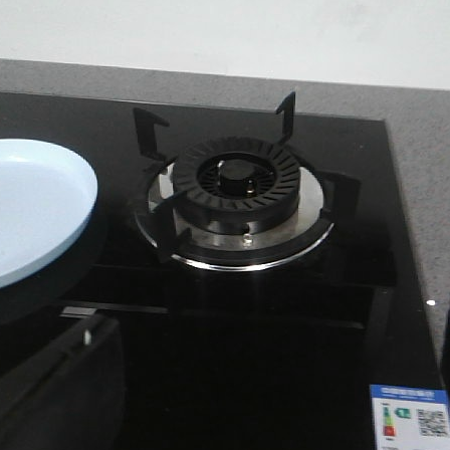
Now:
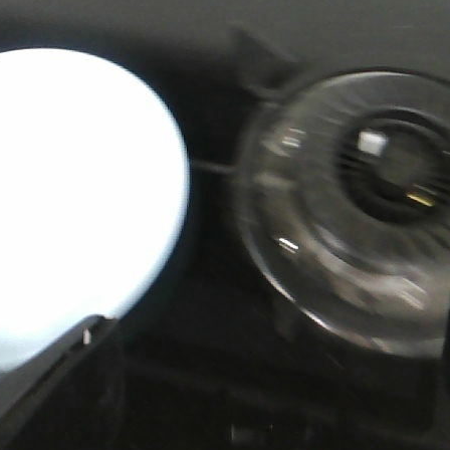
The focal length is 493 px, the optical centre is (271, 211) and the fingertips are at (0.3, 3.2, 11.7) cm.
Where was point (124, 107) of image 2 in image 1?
[58, 167]
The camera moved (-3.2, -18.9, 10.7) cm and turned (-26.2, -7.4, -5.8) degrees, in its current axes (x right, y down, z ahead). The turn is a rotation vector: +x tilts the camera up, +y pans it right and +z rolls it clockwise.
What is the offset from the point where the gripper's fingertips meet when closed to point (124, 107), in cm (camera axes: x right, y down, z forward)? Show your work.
In image 1: (58, 167)
Lens distortion: small
Corrected for the turn = (58, 167) rotated by (26.2, 7.4, 5.8) degrees = (120, -102)
Parallax in y = -102 - 107 = -209 px
Pixels from centre = -102 - 211 = -313 px
Depth = (focal length * move down - pixels from centre * move ahead) / parallax = (493 * (-18.9) - (-313) * 10.7) / (-209) = (-9317.7 - (-3349.1)) / (-209) = -5968.6 / (-209) = 28.6 cm
Right of the camera = (x - centre x) * depth / focal length = (124 - 271) * 28.6 / 493 = -8.5 cm
Down from the camera = (y - centre y) * depth / focal length = (107 - 211) * 28.6 / 493 = -6.0 cm
Offset = (right, down, depth) - fingertips = (-8.5, -6.0, 28.6) - (0.3, 3.2, 11.7) = (-8.8, -9.2, 16.9) cm
Between the fingers? no
